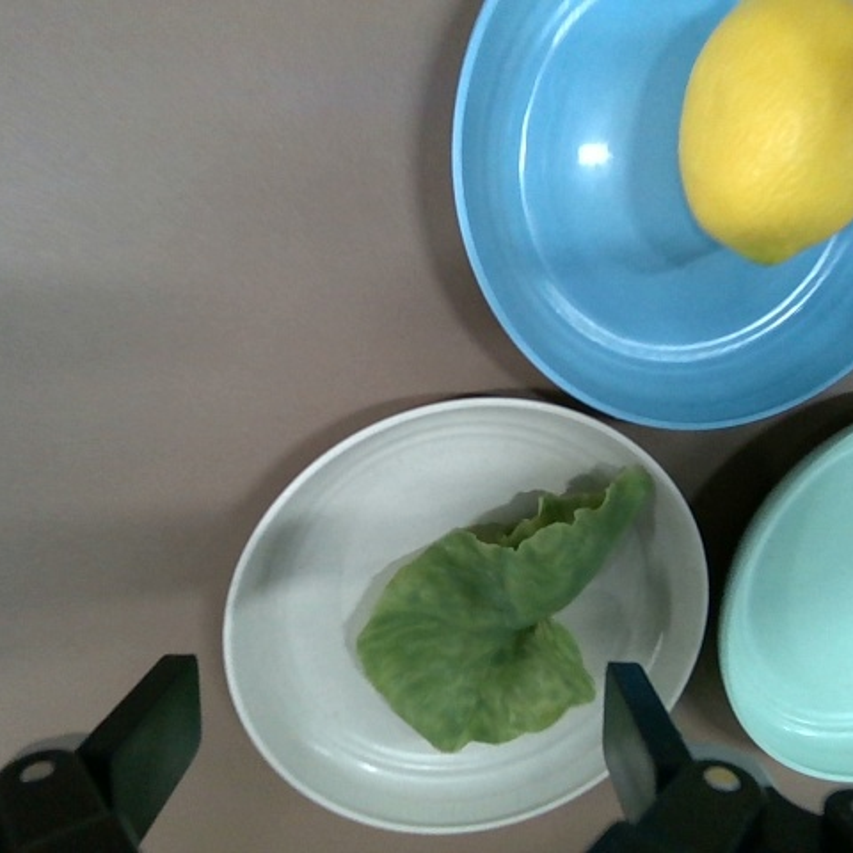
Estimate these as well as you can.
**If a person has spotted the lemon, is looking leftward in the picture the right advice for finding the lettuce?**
yes

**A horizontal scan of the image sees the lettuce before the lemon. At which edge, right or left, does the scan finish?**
right

